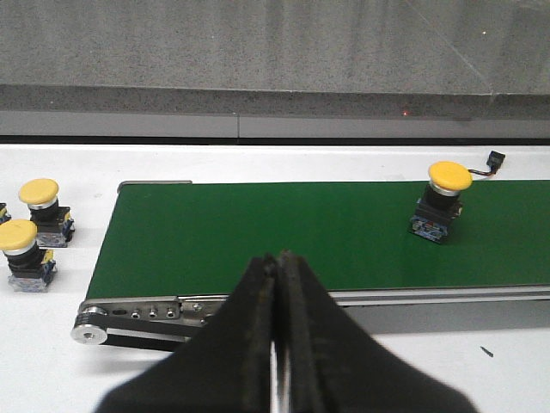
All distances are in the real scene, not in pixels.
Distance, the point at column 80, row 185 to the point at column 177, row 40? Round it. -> About 30 centimeters
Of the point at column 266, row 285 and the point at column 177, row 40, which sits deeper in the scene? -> The point at column 177, row 40
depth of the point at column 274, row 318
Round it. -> About 10 centimeters
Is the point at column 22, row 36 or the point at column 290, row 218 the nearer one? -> The point at column 290, row 218
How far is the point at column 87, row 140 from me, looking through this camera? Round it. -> About 64 centimeters
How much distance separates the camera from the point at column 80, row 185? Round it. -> About 56 centimeters
